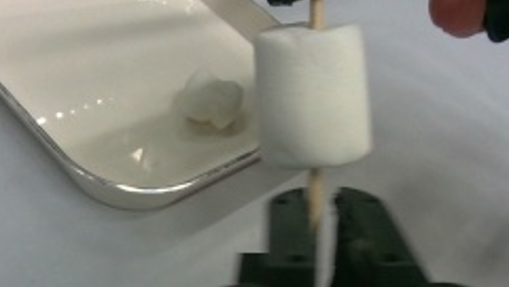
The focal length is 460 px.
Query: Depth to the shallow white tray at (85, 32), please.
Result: 21.7cm
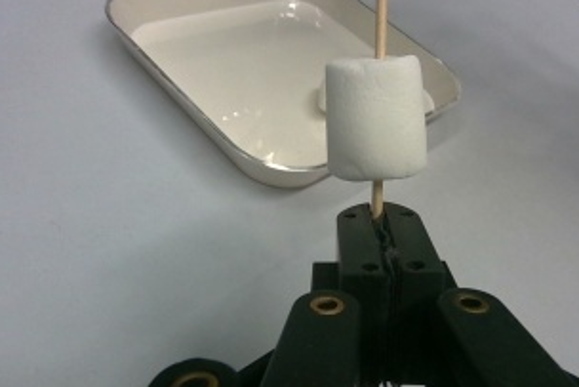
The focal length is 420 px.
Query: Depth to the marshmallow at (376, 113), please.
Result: 8.8cm
